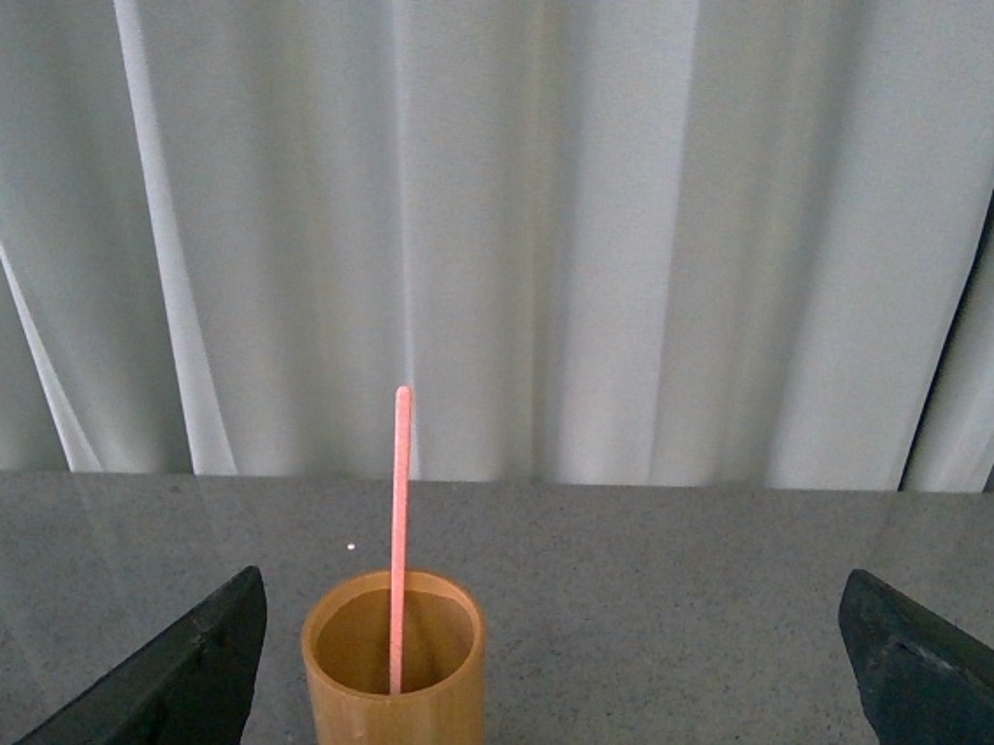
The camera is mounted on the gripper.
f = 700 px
if the hand moves 220 millimeters straight ahead, does it still fall short of the holder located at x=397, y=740
(Y/N)
Answer: N
Along the viewing direction, how far away is the upright chopstick? Tell me briefly.
Answer: Approximately 336 millimeters.
From the wrist cam's point of view, where is the holder relative to the gripper's aim, horizontally and vertically? Answer in a sentence.
Answer: Correction is 43 millimeters to the left and 187 millimeters down.
Gripper needs to go left or right to reach the upright chopstick? Tell me briefly.
Answer: Hmm, left.
